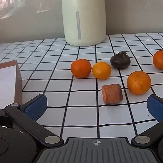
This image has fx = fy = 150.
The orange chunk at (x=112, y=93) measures 29 mm across.
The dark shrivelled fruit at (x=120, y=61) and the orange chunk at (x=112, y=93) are 112 mm apart.
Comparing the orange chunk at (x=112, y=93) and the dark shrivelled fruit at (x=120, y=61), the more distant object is the dark shrivelled fruit.
